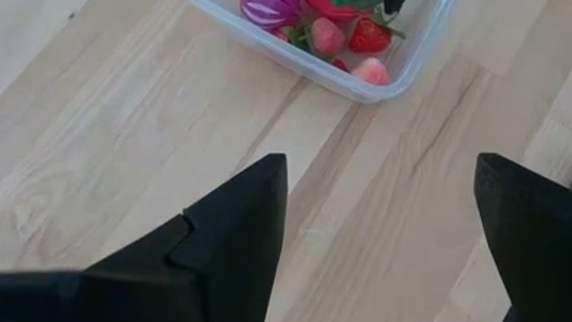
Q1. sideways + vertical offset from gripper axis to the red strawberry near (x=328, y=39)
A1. 23mm left; 28mm down.

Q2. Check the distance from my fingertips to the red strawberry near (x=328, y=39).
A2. Approx. 267mm.

